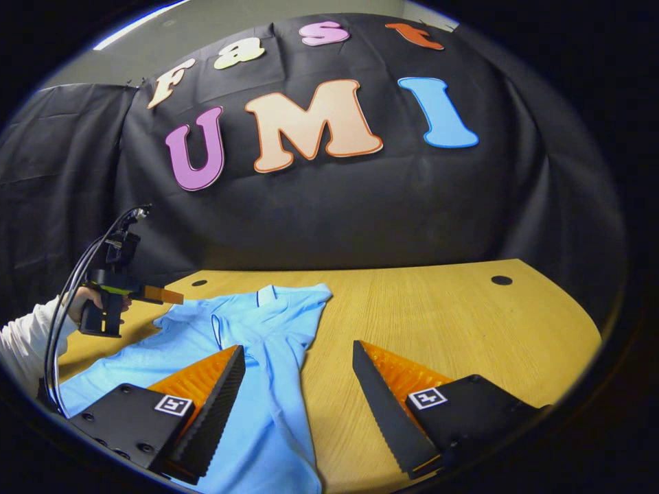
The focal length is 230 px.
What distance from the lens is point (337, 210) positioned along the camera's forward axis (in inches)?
23.33

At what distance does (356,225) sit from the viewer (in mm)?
596

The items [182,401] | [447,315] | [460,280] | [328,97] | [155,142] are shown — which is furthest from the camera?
[155,142]

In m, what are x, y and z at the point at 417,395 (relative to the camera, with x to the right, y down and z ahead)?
(0.042, 0.071, 0.068)

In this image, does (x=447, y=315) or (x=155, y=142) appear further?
(x=155, y=142)

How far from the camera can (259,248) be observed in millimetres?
672

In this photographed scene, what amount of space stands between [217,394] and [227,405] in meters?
0.02

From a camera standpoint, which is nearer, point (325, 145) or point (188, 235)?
point (325, 145)

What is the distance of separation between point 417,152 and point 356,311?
0.47 meters

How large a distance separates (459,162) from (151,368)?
83.6 cm

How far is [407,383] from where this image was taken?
0.09 metres

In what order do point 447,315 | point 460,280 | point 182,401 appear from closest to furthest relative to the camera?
1. point 182,401
2. point 447,315
3. point 460,280

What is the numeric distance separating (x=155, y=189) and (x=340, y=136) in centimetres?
72.4

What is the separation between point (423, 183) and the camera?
0.52 m

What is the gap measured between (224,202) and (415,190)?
0.57 meters

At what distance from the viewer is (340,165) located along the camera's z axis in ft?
1.81

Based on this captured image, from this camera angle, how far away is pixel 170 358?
233 millimetres

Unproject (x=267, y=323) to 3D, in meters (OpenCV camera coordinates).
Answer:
(-0.108, 0.156, 0.358)

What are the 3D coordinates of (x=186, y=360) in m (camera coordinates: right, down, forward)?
(-0.209, 0.197, 0.235)

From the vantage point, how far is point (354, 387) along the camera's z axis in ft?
0.67

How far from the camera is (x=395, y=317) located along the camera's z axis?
346 millimetres

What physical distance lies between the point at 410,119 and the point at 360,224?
37.8 centimetres

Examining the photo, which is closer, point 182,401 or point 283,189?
point 182,401
